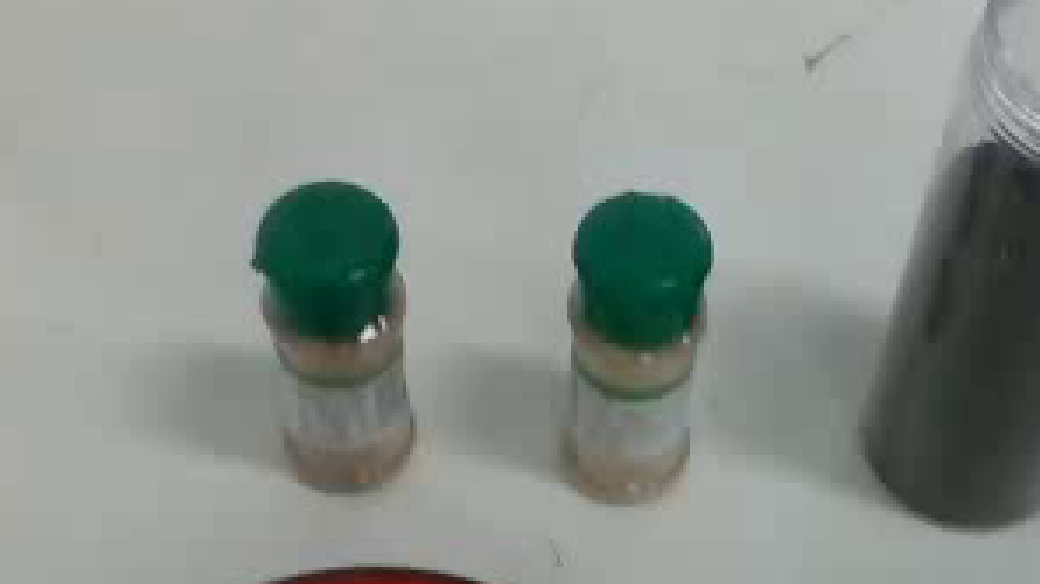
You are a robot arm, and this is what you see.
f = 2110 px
- Is the width of the green cap at x=327, y=246 too great for fingers that open to 0.6 in? (yes/no)
- Yes.
- Should the green cap at x=327, y=246 be slid right or left to be centred horizontally, assuming the camera doesn't move?
- Right.
